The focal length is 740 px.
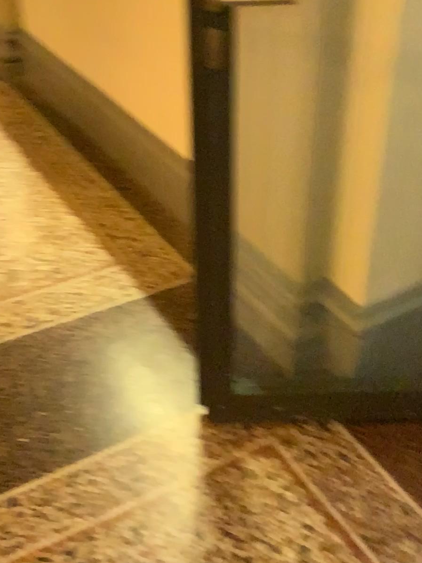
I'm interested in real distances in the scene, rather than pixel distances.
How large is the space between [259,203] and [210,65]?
72 centimetres

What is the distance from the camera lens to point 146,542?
161 centimetres

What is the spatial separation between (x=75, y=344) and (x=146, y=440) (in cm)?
43

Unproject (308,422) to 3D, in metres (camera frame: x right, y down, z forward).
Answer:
(0.24, 0.35, 1.86)

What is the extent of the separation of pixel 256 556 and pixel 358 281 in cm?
71

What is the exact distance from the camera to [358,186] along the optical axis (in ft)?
5.77

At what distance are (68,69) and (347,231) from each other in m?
2.12

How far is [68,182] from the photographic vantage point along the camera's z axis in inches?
118

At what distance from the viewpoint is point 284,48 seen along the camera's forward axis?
5.77ft

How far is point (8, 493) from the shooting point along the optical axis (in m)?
1.73

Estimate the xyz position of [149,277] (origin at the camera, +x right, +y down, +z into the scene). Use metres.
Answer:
(-0.19, -0.01, 2.41)

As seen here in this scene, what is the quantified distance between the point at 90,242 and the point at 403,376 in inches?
48.1

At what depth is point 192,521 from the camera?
65.1 inches

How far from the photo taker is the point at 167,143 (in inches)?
105

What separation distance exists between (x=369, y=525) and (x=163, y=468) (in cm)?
48

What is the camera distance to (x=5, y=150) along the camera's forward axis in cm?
325

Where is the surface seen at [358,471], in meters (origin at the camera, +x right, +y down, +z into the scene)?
(0.35, 0.45, 1.75)

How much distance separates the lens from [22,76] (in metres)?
3.94
